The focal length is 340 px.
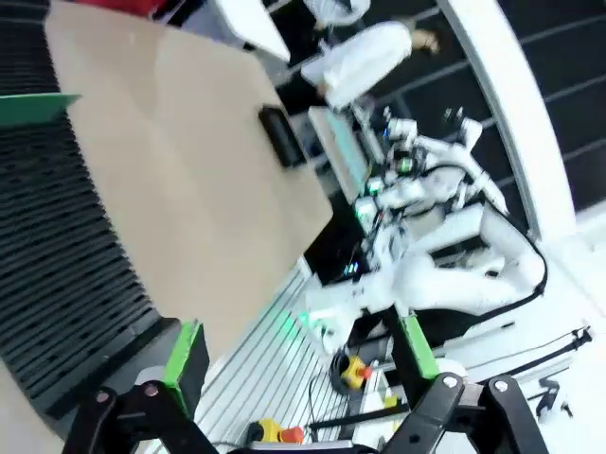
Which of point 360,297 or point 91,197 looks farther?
point 360,297

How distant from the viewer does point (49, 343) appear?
219mm

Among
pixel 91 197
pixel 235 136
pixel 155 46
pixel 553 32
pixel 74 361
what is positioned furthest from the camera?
pixel 553 32

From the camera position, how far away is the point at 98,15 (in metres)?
0.411

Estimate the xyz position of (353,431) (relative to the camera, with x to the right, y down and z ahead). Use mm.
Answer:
(152, 592, 893)

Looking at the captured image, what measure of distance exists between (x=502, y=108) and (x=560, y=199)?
5.314ft

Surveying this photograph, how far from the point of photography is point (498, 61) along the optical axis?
3704 mm

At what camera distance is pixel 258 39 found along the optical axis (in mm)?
1202

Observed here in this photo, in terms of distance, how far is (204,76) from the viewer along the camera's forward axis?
2.218ft

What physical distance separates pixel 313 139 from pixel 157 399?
7.960ft

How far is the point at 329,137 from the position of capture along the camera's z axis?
215.2 cm

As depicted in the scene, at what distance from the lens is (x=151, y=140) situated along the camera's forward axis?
0.466 meters

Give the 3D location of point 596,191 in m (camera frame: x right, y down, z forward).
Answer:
(4.651, -0.646, 3.975)

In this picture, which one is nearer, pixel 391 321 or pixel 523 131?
pixel 391 321

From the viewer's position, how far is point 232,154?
673 mm

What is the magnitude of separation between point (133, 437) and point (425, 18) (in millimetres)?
5193

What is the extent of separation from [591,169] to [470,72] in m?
2.482

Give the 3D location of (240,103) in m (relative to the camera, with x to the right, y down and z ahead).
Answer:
(-0.153, -0.315, 0.790)

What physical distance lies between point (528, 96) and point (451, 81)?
45.72 inches

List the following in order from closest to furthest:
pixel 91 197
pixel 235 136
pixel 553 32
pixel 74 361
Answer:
pixel 74 361
pixel 91 197
pixel 235 136
pixel 553 32

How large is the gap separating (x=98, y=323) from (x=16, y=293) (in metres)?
0.085

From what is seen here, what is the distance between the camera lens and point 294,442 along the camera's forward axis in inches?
22.35

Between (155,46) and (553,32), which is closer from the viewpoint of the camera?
(155,46)
